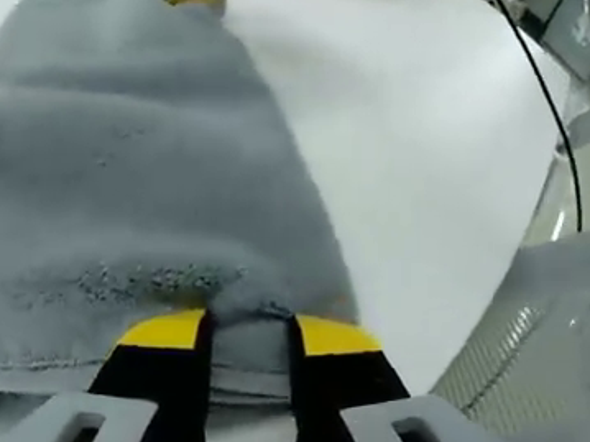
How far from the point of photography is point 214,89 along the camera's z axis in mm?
172

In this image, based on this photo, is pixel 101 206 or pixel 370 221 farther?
pixel 370 221

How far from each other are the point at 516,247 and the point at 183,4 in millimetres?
302

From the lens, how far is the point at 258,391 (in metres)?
0.11

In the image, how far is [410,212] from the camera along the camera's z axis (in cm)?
20.1

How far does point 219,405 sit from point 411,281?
111 mm

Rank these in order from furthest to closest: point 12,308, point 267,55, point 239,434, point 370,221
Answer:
point 267,55 > point 370,221 > point 239,434 > point 12,308

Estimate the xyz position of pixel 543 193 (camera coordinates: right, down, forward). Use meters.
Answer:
(0.258, -0.017, 0.292)

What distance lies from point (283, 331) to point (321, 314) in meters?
0.02

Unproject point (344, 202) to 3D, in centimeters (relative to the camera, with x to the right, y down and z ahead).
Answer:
(2.7, -0.9, 18.7)

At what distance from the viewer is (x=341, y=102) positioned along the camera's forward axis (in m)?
0.24

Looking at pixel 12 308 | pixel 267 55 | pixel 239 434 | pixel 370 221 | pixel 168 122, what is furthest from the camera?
pixel 267 55

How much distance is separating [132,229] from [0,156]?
6.5 centimetres

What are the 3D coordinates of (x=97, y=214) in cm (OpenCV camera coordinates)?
(-7.3, -0.1, 11.6)

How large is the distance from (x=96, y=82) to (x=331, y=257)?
14.0 cm

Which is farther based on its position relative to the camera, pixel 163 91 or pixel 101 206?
pixel 163 91

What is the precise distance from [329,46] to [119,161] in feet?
0.77

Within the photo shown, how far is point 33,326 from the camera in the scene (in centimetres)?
8.8

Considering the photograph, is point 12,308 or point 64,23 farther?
point 64,23

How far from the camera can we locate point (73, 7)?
0.560ft

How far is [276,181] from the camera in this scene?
16.2 centimetres

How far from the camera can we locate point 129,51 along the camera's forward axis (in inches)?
6.30

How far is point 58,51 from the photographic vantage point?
0.14m
